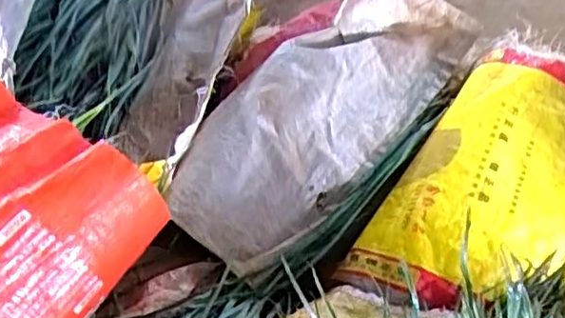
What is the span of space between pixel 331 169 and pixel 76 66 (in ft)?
1.453

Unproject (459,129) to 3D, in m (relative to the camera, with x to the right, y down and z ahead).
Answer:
(0.241, -0.040, 0.855)

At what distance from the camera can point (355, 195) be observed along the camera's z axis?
2.711 ft

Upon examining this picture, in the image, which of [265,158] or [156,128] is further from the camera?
[156,128]

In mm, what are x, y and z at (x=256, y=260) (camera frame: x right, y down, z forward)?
(-31, 119, 748)

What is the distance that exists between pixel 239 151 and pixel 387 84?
32.2 cm

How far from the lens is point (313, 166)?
0.830 m

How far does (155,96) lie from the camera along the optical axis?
906 mm

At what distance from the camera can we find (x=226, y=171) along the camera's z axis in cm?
79.8

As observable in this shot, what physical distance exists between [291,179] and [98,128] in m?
0.277

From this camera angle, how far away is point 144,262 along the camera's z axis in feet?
2.563

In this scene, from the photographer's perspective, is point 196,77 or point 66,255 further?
point 196,77

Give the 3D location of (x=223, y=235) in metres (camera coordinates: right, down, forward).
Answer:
(-0.072, 0.094, 0.777)

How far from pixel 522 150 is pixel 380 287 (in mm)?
283

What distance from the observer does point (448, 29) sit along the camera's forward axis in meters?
1.081

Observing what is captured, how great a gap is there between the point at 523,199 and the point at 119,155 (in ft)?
1.612

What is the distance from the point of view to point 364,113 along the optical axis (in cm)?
92.7

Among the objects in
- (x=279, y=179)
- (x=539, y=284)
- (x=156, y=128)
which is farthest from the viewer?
(x=156, y=128)

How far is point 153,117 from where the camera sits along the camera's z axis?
939mm

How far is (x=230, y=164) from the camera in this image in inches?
31.44

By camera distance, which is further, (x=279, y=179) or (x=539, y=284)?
(x=279, y=179)

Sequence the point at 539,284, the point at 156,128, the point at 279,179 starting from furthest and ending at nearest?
1. the point at 156,128
2. the point at 279,179
3. the point at 539,284
